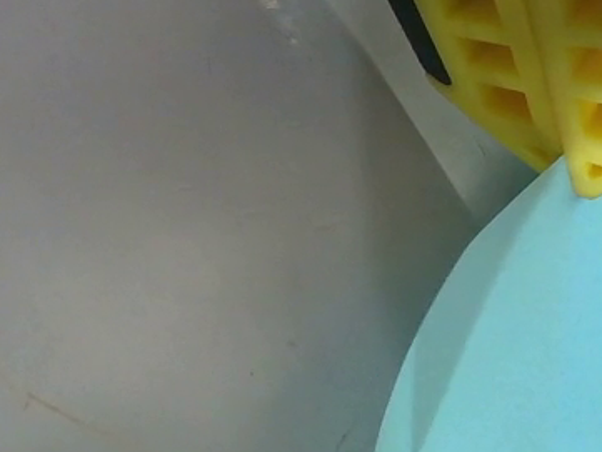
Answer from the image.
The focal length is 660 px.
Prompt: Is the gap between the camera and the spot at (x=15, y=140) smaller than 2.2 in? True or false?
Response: false

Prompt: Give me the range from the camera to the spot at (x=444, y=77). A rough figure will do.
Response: The spot at (x=444, y=77) sits about 4 in away.

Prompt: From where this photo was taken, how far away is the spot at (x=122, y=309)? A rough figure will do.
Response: That's 5 in.

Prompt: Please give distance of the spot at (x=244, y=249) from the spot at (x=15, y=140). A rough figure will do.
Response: About 2 in apart.

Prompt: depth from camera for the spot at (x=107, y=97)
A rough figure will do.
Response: Close to 5 in.

